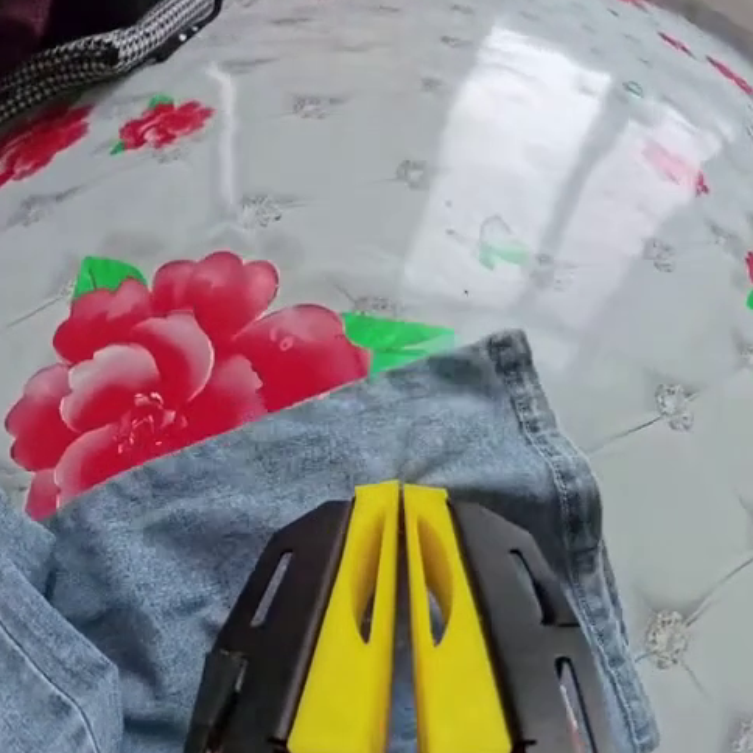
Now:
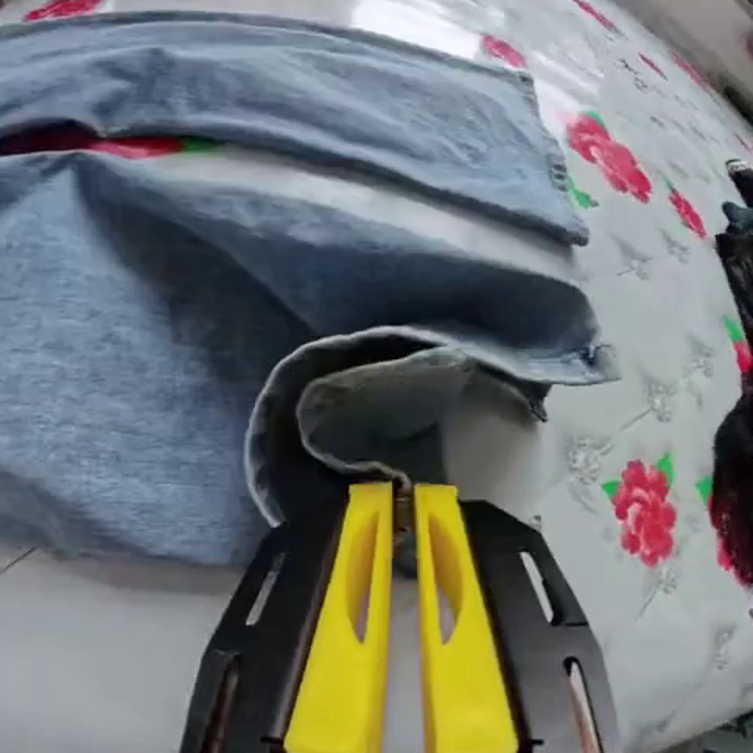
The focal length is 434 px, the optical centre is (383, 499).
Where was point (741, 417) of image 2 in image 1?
out of view
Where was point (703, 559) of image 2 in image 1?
out of view
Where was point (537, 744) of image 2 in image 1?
on the gripper
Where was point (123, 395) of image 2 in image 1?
hidden
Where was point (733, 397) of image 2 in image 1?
out of view
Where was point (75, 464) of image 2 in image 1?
out of view
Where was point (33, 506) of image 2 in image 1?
out of view
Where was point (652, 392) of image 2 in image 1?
out of view
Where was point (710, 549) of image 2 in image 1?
out of view
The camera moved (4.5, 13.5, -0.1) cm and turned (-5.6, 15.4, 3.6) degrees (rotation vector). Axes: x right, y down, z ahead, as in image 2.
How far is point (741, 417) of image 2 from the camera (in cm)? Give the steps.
Match in image 1: out of view, so can't triangulate
Estimated depth ≈ 31.8 cm
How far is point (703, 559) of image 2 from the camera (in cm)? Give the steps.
Match in image 1: out of view, so can't triangulate
Estimated depth ≈ 28.4 cm
